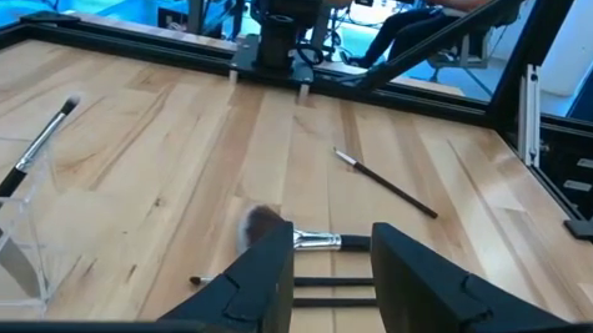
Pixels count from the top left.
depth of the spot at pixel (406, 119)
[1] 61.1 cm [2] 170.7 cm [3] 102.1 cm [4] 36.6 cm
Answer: [1] 61.1 cm
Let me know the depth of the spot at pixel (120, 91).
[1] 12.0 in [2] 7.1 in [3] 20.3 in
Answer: [3] 20.3 in
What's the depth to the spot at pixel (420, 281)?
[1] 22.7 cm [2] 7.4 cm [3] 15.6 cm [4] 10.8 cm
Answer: [2] 7.4 cm
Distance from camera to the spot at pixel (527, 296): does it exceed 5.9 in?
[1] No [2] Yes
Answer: [2] Yes
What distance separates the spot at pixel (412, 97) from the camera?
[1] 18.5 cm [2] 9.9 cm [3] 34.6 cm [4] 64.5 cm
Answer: [4] 64.5 cm
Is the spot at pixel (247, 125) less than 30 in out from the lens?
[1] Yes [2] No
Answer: [1] Yes
